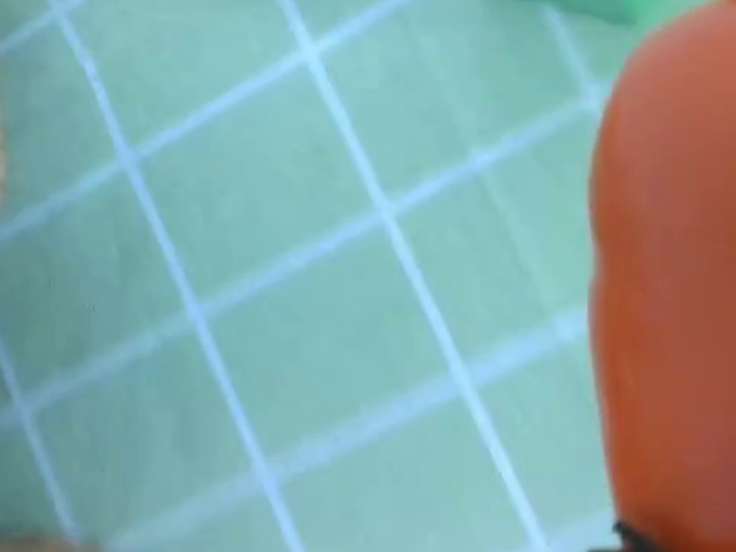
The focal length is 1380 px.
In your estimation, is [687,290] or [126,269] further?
[126,269]

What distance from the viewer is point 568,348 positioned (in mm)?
269

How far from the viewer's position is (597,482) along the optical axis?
0.875 feet

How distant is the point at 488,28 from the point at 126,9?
8.3 cm

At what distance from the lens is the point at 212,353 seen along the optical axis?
0.296 m

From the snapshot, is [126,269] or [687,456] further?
[126,269]

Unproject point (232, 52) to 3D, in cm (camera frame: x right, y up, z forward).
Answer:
(-2.9, 4.8, 29.8)

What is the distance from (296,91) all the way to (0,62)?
75mm

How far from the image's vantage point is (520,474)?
0.271 m

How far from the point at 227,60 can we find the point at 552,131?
7.3 centimetres

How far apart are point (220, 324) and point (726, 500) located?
0.679 ft

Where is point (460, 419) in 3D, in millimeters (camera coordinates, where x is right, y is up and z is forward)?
(19, -29, 277)

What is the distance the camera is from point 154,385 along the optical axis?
299 mm

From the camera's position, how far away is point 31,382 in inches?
12.13

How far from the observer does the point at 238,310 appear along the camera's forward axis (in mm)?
295

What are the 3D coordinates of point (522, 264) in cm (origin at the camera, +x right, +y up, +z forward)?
(3.0, 0.2, 27.2)

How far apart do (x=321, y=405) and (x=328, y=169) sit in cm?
4.9

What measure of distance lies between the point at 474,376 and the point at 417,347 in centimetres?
1.3

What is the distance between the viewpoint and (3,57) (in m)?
0.318

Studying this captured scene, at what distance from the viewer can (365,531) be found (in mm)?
282

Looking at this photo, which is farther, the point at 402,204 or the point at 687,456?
the point at 402,204
